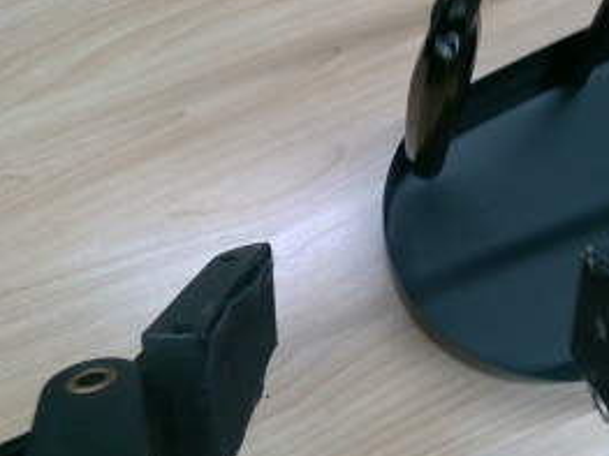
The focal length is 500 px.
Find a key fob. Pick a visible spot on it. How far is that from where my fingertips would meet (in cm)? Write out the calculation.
Where the fingertips would meet: pixel (420, 283), depth: about 11.4 cm
Key fob: pixel (441, 77), depth: about 16.7 cm
Ahead = object depth - fingertip depth = 16.7 - 11.4 = 5.3 cm
Right of the fingertips: about 1.1 cm
Down from the fingertips: about -6.5 cm
Straight-line distance = sqrt(ahead^2 + right^2 + down^2) = sqrt(5.3^2 + 1.1^2 + (-6.5)^2) = 8.5 cm
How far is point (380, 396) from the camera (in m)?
0.24
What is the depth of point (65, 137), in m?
0.28
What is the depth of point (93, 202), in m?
0.27
